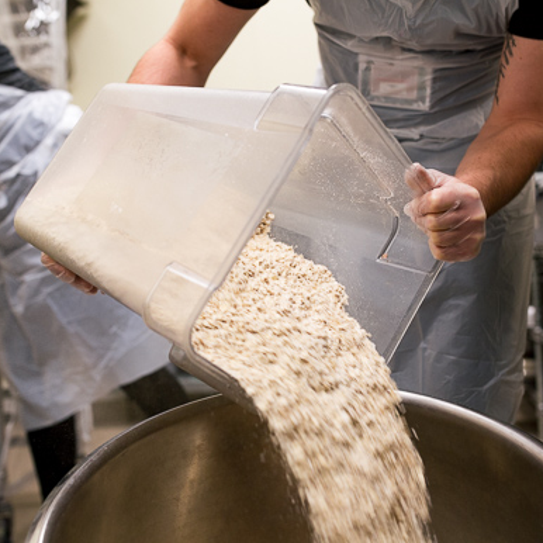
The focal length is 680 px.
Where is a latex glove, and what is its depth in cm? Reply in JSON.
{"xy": [446, 214], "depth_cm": 66.8}
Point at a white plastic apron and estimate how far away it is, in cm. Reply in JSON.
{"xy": [10, 269], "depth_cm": 134.1}
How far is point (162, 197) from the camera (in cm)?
61.9
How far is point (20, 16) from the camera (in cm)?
170.8
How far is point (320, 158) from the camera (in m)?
0.725
